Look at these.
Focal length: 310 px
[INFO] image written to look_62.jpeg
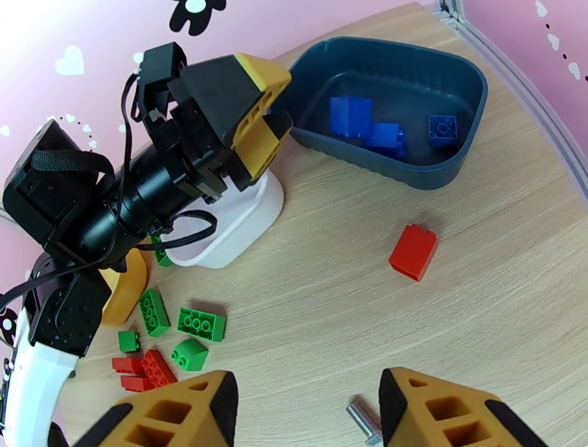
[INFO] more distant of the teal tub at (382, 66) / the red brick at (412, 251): the teal tub
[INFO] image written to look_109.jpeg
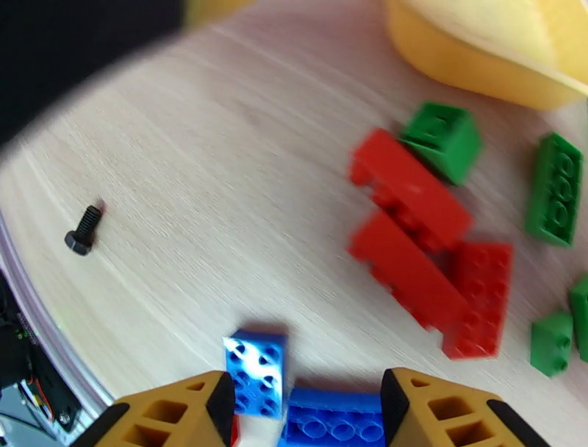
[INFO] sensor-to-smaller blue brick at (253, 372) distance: 15 centimeters
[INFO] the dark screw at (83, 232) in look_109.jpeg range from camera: 18 centimeters
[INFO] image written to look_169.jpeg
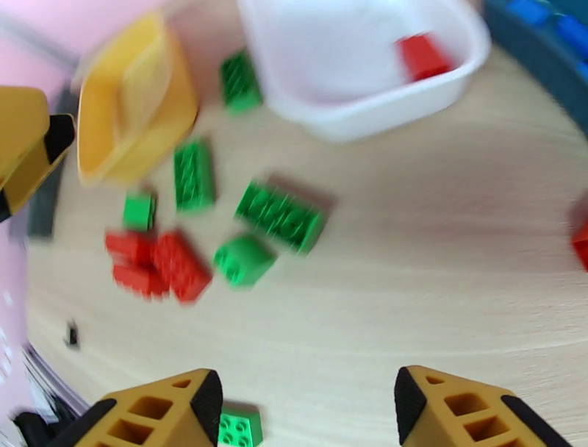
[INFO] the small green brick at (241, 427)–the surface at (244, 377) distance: 5 centimeters
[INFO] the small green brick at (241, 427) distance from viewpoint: 21 centimeters
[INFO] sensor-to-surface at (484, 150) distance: 20 centimeters
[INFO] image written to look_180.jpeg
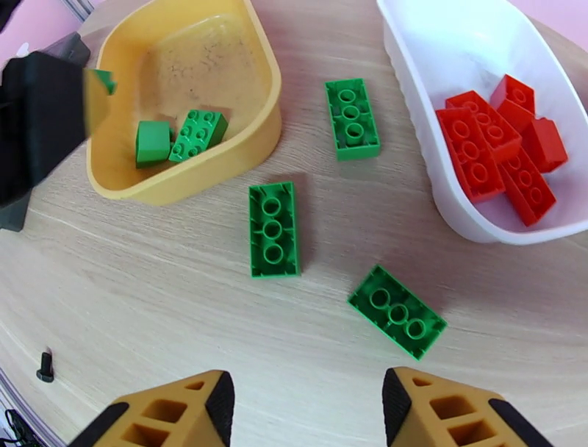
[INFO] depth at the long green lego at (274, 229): 21 centimeters
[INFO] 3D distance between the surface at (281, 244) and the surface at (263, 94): 13 centimeters
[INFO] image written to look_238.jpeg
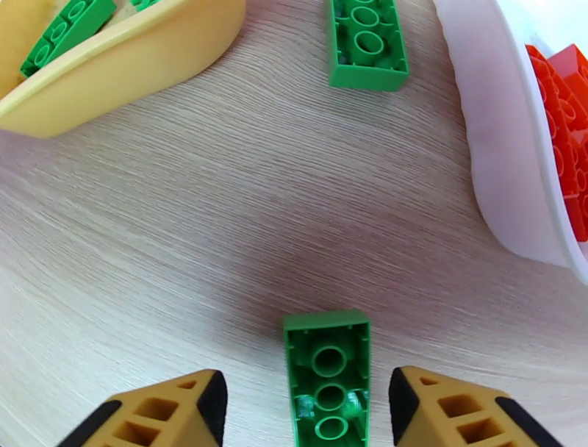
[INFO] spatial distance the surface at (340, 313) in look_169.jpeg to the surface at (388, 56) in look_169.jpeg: 22 centimeters
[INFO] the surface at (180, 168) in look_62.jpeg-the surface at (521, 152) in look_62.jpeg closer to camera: the surface at (180, 168) in look_62.jpeg
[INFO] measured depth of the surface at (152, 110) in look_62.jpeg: 17 centimeters
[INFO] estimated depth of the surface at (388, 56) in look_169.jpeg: 23 centimeters
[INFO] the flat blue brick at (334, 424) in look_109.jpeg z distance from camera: 14 centimeters
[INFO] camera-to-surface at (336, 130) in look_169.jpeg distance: 21 centimeters
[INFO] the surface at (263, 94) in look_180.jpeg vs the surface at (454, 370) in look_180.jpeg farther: the surface at (263, 94) in look_180.jpeg
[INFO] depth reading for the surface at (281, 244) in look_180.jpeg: 21 centimeters
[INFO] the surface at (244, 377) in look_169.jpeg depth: 24 centimeters
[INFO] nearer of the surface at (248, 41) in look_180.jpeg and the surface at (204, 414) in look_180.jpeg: the surface at (204, 414) in look_180.jpeg
